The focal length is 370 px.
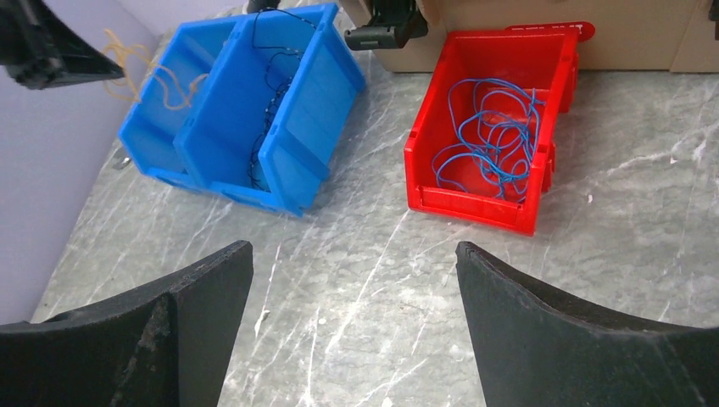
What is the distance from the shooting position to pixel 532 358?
80 millimetres

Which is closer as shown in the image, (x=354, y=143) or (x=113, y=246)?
(x=354, y=143)

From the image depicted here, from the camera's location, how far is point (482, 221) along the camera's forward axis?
13.25 inches

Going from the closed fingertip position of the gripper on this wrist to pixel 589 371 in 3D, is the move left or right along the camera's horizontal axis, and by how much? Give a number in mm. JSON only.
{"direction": "right", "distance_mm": 42}

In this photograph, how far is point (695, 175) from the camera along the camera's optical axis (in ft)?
0.997

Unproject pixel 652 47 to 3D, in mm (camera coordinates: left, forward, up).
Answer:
(-249, 316, 134)

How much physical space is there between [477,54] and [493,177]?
5.02 inches

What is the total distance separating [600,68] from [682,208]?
15.3 centimetres

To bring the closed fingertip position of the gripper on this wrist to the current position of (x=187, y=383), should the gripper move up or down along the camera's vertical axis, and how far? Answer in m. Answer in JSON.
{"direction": "down", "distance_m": 0.029}

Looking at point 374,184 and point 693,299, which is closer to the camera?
point 693,299

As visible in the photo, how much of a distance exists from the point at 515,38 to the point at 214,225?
0.446 m

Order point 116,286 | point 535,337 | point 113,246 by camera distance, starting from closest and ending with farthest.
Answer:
point 535,337
point 116,286
point 113,246

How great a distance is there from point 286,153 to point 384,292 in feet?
0.595

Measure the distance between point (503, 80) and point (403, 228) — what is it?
19.1 cm

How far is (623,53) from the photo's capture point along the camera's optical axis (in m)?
0.333

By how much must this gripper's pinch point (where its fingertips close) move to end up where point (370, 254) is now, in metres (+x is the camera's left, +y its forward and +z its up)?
(-0.010, 0.256, -0.040)

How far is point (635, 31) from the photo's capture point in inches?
12.03

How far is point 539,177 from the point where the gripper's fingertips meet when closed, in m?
0.200

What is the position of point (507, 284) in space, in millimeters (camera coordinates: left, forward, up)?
(-37, 95, -21)

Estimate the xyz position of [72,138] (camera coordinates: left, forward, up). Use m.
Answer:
(0.586, 0.726, 0.126)

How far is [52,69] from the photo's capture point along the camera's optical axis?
1.264 ft

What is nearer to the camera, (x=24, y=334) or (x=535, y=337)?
(x=24, y=334)

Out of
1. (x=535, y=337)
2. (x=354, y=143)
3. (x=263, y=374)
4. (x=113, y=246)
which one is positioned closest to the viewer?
(x=535, y=337)

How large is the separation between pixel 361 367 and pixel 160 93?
490mm

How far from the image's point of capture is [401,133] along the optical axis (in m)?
0.450

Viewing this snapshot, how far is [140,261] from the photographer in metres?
0.570

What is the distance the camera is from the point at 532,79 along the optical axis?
0.380 meters
